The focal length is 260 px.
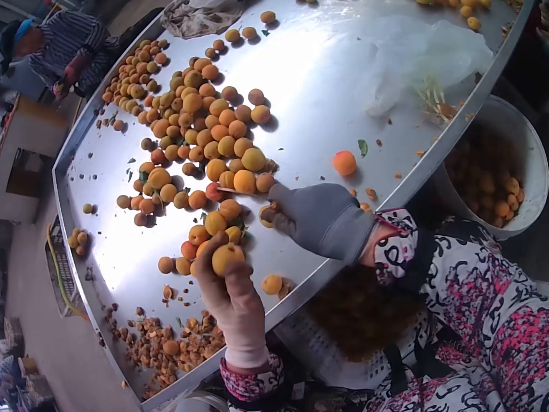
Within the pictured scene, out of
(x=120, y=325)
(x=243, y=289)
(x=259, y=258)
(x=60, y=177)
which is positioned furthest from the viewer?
(x=60, y=177)

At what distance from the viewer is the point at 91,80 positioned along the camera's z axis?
0.904m

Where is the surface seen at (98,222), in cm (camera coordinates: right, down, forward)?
(-55.2, 4.6, 66.8)

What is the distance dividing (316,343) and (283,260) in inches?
12.34

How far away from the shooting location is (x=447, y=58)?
347mm

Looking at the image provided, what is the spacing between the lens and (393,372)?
0.372 meters

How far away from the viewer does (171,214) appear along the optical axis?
0.555 metres

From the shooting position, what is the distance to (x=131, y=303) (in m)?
0.563

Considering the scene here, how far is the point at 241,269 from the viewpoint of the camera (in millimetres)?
246

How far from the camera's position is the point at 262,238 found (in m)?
0.460

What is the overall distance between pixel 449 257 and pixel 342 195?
0.138 m

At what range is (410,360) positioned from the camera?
1.357ft

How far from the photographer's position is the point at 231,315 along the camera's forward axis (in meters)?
0.248

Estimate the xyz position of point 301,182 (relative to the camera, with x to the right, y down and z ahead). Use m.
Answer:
(0.046, -0.041, 0.447)

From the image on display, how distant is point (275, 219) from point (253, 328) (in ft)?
0.409

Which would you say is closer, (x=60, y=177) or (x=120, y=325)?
(x=120, y=325)

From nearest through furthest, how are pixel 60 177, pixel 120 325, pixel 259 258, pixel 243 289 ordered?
1. pixel 243 289
2. pixel 259 258
3. pixel 120 325
4. pixel 60 177

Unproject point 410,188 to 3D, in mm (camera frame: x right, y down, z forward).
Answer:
(198, -27, 337)

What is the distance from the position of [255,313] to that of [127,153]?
2.139 ft

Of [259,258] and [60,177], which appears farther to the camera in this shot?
[60,177]

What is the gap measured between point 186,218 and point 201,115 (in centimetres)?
23.3

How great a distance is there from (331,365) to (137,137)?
841mm
